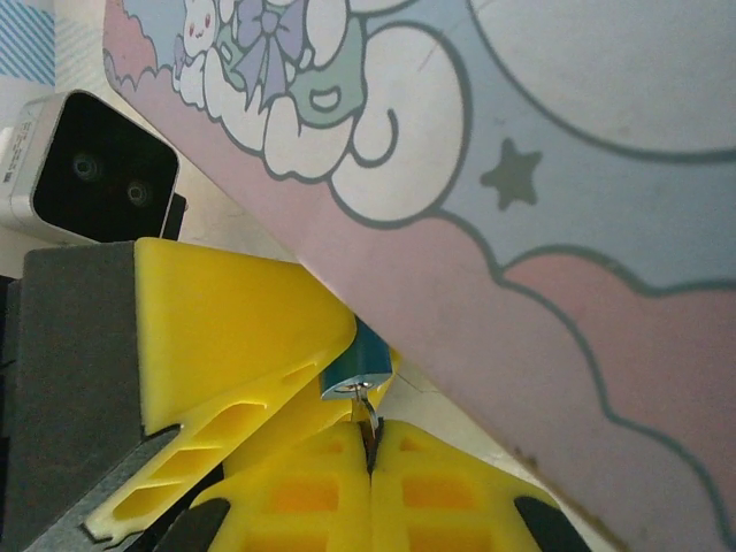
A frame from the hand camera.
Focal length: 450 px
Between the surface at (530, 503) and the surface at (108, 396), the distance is 7 cm.
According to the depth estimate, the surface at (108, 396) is 7 cm from the camera.
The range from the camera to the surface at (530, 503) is 6 cm.
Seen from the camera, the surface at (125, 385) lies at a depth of 7 cm.
